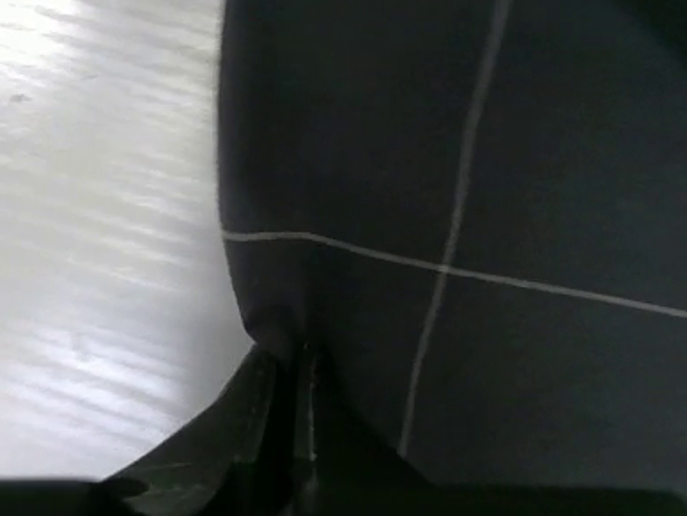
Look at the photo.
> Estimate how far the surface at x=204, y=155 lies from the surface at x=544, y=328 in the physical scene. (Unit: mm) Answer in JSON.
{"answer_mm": 78}
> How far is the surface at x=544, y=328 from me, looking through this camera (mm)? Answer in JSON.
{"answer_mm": 145}
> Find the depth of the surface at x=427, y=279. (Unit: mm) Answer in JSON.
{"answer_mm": 142}
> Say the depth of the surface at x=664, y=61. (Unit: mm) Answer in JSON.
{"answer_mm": 135}
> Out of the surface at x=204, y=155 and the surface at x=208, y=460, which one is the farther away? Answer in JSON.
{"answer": "surface at x=204, y=155"}
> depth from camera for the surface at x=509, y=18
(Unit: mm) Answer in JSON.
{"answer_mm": 132}
